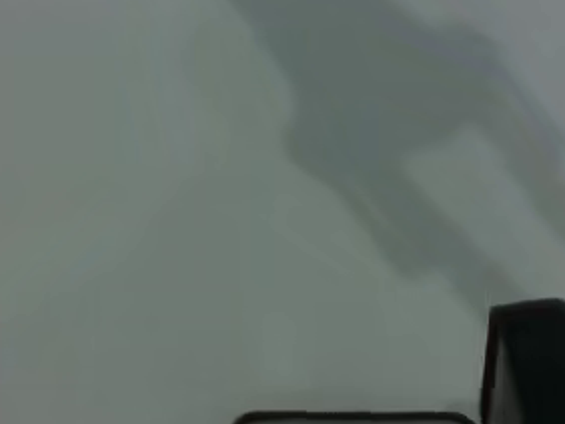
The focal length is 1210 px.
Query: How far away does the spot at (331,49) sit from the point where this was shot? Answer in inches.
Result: 14.4
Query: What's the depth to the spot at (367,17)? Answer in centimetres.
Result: 38.0
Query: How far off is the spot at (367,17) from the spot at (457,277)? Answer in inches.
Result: 3.7
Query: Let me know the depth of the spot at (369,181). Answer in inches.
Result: 13.5
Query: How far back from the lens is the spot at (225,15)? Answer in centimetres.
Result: 35.9
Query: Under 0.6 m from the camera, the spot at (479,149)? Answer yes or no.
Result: Yes.
